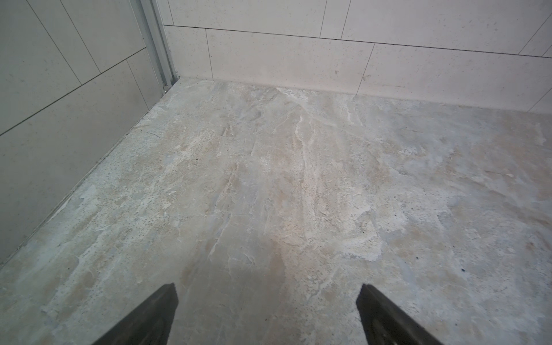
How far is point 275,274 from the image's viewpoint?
0.163 metres

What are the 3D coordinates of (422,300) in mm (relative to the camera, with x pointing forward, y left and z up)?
(154, -126, -87)

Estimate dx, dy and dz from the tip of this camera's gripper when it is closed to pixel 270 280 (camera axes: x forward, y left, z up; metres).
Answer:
(0.066, -0.004, -0.024)

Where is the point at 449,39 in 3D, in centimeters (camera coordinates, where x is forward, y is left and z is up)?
(31.9, -30.4, 22.4)

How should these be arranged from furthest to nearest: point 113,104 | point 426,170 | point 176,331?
1. point 113,104
2. point 426,170
3. point 176,331

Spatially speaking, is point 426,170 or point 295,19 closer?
point 426,170

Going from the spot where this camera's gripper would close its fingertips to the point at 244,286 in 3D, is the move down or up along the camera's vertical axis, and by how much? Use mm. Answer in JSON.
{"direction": "down", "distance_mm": 27}

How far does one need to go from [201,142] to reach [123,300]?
18.3 cm

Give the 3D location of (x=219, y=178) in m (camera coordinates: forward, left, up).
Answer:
(0.227, 0.055, 0.006)

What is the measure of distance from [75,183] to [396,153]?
0.431 meters

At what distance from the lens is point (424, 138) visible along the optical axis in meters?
0.290

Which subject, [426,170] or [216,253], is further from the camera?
[426,170]

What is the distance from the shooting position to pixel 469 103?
378mm

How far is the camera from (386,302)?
0.255 feet

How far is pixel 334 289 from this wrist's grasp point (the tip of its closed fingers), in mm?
90

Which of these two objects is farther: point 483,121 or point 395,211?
point 483,121

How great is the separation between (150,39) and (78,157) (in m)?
0.237

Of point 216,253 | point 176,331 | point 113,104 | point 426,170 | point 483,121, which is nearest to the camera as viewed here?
point 176,331

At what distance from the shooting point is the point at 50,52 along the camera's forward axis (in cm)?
22.0

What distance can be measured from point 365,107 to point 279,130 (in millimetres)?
174

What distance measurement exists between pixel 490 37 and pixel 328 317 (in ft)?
1.557

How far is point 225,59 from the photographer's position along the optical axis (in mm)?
380

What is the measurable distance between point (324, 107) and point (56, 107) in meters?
0.370

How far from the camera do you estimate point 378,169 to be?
0.245 meters

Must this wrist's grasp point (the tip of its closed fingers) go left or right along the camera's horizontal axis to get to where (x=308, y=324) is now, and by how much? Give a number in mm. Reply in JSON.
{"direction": "right", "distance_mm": 32}

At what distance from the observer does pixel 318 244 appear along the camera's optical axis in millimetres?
181

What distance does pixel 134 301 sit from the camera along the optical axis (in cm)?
14.7
